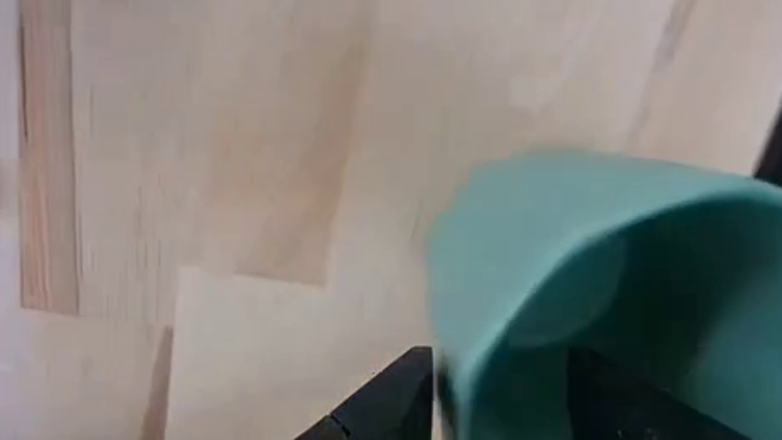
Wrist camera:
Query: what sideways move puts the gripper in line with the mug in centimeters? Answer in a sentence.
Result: The off-center distance of the mug from the gripper centerline is 4.5 cm right.
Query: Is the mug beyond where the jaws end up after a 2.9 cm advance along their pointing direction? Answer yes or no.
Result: Yes.
